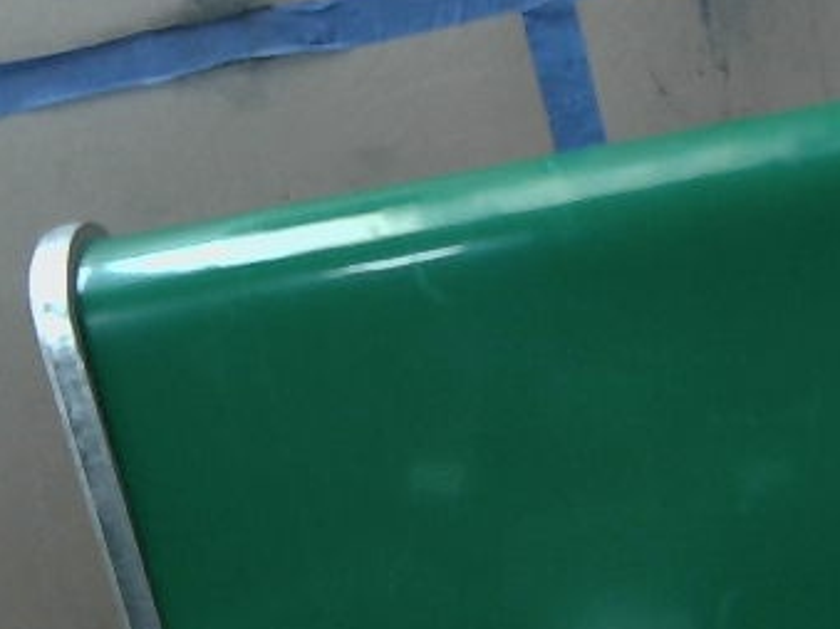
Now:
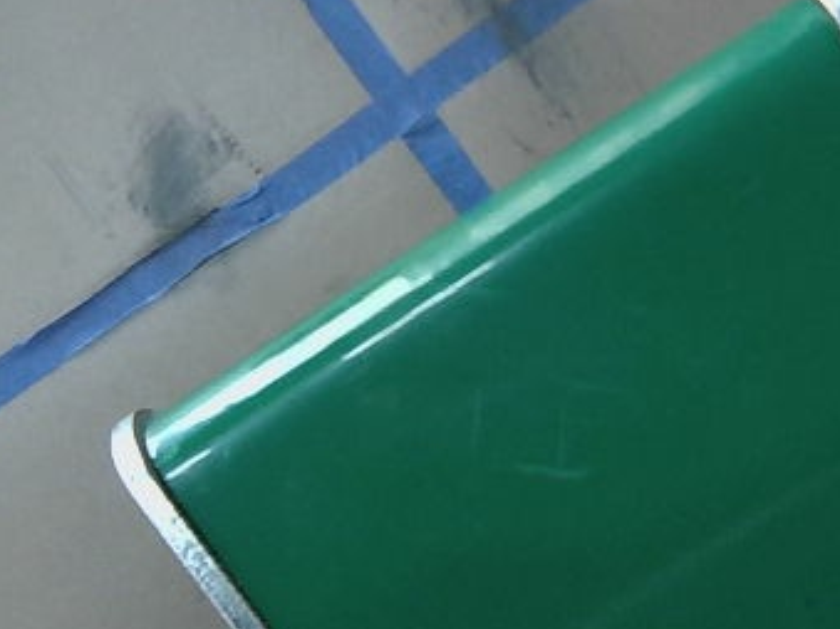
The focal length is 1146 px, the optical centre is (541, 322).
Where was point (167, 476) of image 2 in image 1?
[89, 321]
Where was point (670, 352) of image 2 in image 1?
[779, 416]
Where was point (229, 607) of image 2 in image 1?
[106, 509]
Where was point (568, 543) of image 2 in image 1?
[556, 592]
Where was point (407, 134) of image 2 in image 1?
[530, 13]
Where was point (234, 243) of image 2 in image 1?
[273, 57]
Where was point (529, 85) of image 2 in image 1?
[695, 14]
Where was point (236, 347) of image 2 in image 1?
[227, 179]
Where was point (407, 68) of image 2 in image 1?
out of view
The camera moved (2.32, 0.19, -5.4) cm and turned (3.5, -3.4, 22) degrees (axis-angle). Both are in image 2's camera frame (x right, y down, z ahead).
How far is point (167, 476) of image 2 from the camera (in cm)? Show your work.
Same point in image 1: (89, 321)
Lens distortion: small
Without the rotation = (89, 321) rotated by (-3.5, 3.4, -22) degrees = (207, 543)
Parallax in y = 543 − 476 = 67 px
Pixels from centre = 543 − 322 = 221 px
Depth = (focal length × move down − pixels from centre × move ahead) / parallax = (1146 × 0.19 − 221 × (-5.4)) / 67 = (217.74 − (-1193.4)) / 67 = 1411.14 / 67 = 21.1 cm
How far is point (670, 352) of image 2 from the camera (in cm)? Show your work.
Same point in image 1: (779, 416)
Lens distortion: small
Without the rotation = (779, 416) rotated by (-3.5, 3.4, -22) degrees = (882, 376)
Parallax in x = 882 − 670 = 212 px
Pixels from centre = 882 − 541 = 341 px
Depth = (focal length × move right − pixels from centre × move ahead) / parallax = (1146 × 2.32 − 341 × (-5.4)) / 212 = (2658.72 − (-1841.4)) / 212 = 4500.12 / 212 = 21.2 cm
